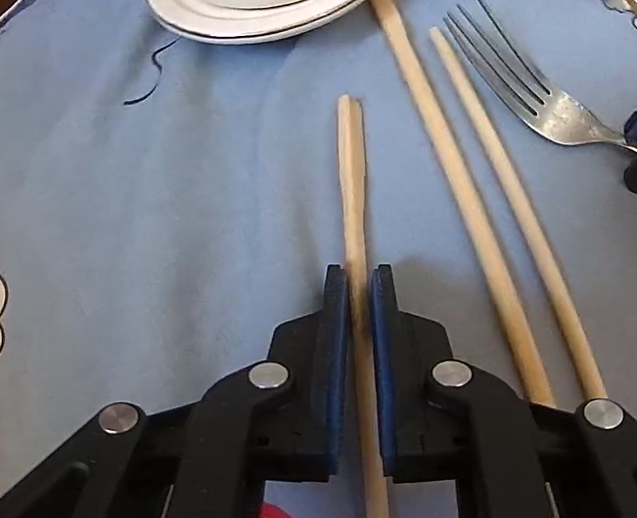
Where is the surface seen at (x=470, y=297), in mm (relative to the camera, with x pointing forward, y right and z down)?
(124, 40, 11)

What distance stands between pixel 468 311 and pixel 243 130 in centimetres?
8.8

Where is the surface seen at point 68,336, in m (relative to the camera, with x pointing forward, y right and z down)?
(0.134, -0.077, 0.027)

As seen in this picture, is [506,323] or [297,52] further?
[297,52]

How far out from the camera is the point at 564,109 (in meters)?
0.14

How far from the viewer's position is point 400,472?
2.89 inches

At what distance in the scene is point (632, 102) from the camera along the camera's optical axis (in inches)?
5.34

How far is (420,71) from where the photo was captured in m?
0.15

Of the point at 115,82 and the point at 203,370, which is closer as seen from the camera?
the point at 203,370

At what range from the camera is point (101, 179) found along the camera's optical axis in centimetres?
14.6

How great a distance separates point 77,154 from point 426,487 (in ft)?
0.49

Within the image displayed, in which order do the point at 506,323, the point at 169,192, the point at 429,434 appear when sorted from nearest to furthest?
1. the point at 429,434
2. the point at 506,323
3. the point at 169,192

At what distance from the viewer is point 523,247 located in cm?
12.6

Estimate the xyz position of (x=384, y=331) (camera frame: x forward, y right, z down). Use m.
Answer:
(0.096, 0.013, 0.015)

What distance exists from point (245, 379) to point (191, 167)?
0.271 feet

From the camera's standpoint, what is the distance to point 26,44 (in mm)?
169

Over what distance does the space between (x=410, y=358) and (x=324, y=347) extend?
17mm

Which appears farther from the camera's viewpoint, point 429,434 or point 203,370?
point 203,370

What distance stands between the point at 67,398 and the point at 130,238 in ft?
0.18

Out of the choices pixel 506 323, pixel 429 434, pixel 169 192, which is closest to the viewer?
pixel 429 434

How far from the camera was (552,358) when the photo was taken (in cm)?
11.6

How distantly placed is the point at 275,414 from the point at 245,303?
5.2 cm

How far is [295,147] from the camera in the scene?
0.14m
